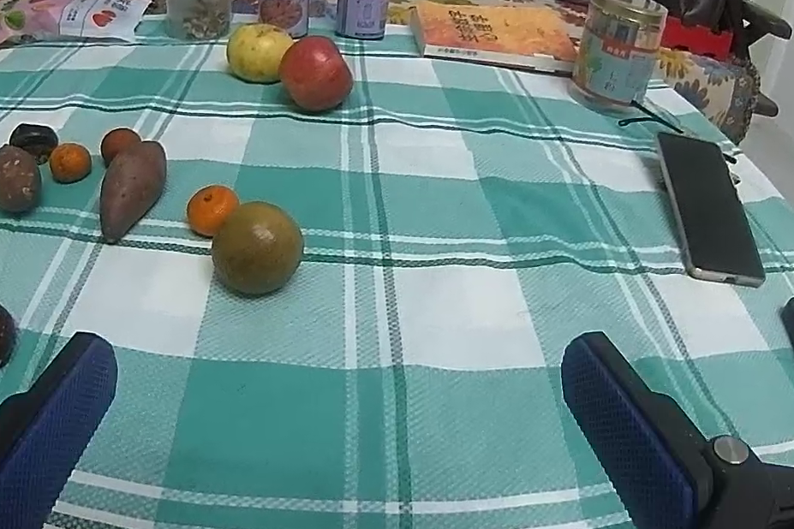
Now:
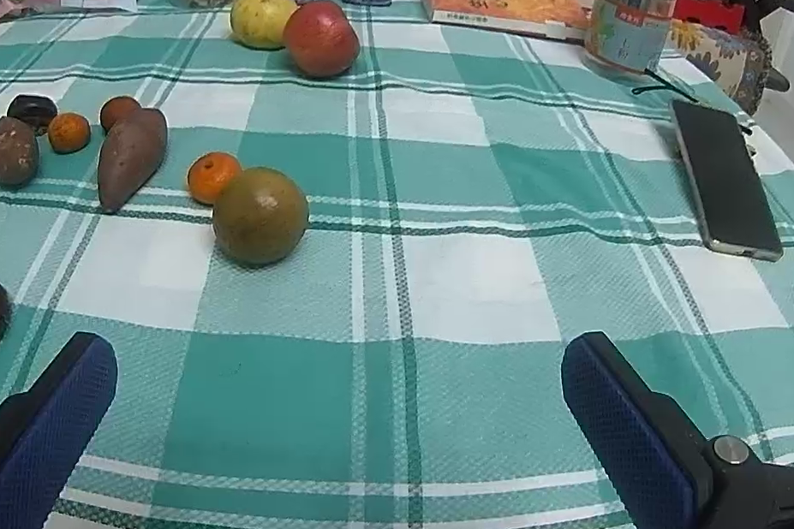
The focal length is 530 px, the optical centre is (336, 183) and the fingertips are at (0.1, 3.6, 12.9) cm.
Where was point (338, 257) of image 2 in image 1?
[332, 287]
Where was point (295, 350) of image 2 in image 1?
[290, 376]
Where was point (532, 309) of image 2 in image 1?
[518, 337]
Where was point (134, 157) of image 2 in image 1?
[136, 189]
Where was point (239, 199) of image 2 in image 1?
[238, 231]
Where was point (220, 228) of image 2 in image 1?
[219, 259]
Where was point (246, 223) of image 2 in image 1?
[244, 254]
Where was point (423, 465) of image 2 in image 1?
[413, 484]
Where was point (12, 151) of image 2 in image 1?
[16, 180]
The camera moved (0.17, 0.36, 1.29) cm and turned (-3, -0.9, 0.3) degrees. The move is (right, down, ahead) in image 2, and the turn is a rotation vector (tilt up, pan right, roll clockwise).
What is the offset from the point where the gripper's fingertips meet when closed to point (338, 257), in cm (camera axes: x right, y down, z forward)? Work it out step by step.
Match in image 1: (332, 287)
Lens distortion: small
With the camera's turn undone = (332, 287) rotated by (3, 0.9, -0.3) degrees = (341, 258)
Parallax in x = 341 − 338 = 3 px, too small to triangulate
Estimated depth ≈ 28.0 cm
Right of the camera = (x − centre x) × depth / focal length = (338 − 336) × 28.0 / 530 = 0.1 cm
Down from the camera = (y − centre y) × depth / focal length = (257 − 183) × 28.0 / 530 = 3.9 cm
From the fingertips = (right, down, depth) − fingertips = (0.1, 3.9, 28.0) − (0.1, 3.6, 12.9) = (0.0, 0.3, 15.1) cm
Between the fingers? no
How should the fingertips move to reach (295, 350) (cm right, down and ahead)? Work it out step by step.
Match in image 1: (290, 376)
Lens distortion: small
With the camera's turn undone = (290, 376) rotated by (3, 0.9, -0.3) degrees = (300, 345)
Parallax in x = 300 − 295 = 5 px, too small to triangulate
Estimated depth ≈ 23.0 cm
Right of the camera ≈ -1.8 cm
Down from the camera ≈ 7.5 cm
From the fingertips = (right, down, depth) − fingertips = (-1.8, 7.5, 23.0) − (0.1, 3.6, 12.9) = (-1.9, 3.9, 10.1) cm
Between the fingers? no
